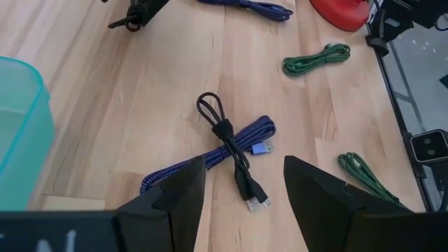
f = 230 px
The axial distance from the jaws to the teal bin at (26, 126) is 33 millimeters.
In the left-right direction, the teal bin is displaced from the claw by 133 millimeters to the left.
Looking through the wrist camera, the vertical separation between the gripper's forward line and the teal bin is 9 millimeters up.
